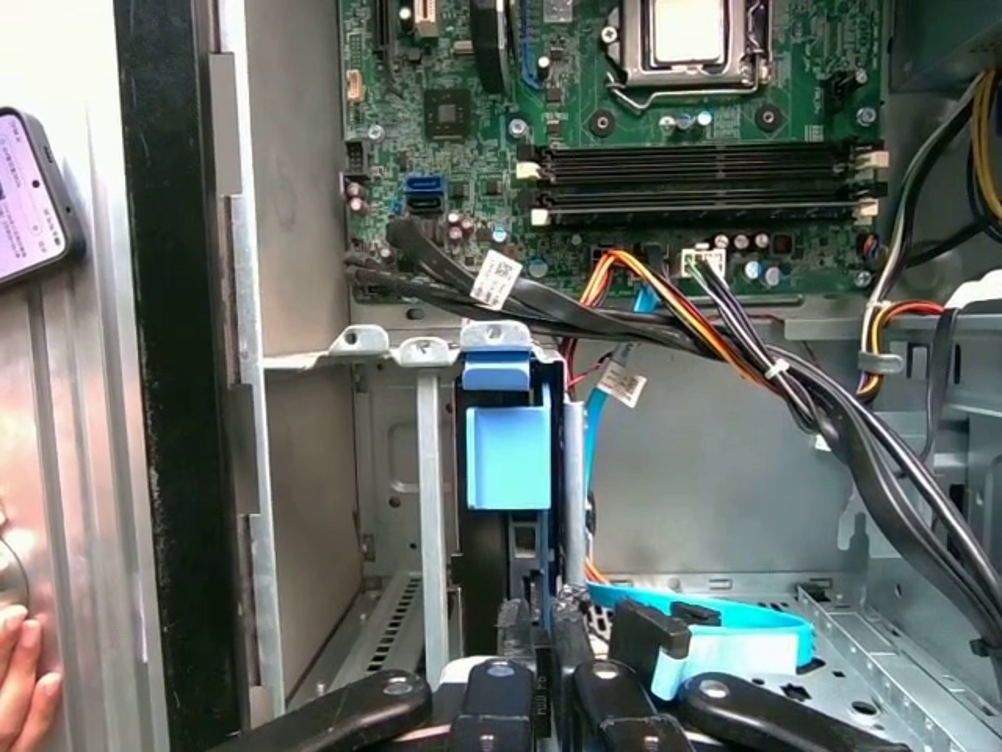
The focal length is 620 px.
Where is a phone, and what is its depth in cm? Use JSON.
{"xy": [24, 204], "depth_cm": 30.3}
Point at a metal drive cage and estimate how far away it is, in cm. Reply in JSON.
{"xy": [429, 356], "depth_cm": 15.4}
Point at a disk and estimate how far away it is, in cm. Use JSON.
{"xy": [511, 448], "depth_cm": 15.6}
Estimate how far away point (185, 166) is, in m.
0.136
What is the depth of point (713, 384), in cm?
31.0
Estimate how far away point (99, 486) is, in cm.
32.8
